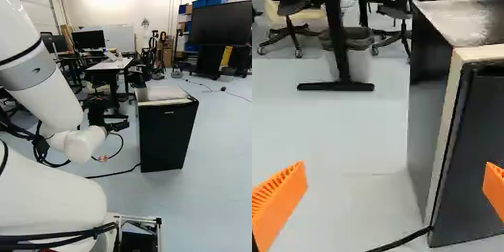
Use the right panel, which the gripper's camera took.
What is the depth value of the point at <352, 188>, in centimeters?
110.8 cm
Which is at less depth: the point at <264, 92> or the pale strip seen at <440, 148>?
the pale strip seen at <440, 148>
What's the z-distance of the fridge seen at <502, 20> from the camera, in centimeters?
53.1 cm
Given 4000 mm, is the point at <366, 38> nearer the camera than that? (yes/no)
yes
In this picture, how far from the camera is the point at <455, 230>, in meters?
0.806 m
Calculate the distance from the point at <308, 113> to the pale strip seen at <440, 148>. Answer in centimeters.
113.6 cm
